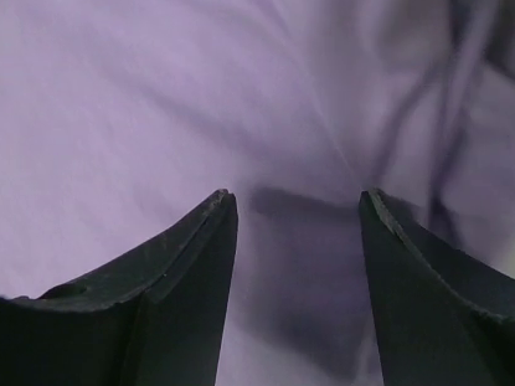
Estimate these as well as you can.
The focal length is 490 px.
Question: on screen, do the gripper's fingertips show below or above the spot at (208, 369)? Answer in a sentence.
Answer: In the photo, the gripper's fingertips are above the spot at (208, 369).

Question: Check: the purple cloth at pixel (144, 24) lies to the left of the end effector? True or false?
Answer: True.

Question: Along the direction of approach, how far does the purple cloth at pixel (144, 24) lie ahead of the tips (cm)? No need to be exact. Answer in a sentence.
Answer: The forward offset of the purple cloth at pixel (144, 24) from the gripper's fingertips along the approach axis is 6 cm.

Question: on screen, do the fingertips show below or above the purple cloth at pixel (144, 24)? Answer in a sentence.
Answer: In the picture, the fingertips are below the purple cloth at pixel (144, 24).

